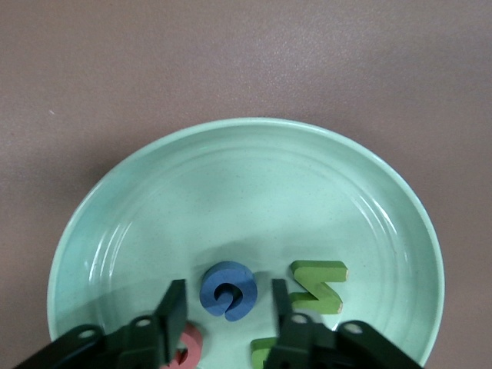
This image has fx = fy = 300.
I need to move sideways to line up with the round pale green plastic plate at column 264, row 194, and the move is 19 mm right.
The gripper, to aim squarely at the round pale green plastic plate at column 264, row 194, must move in the image up.
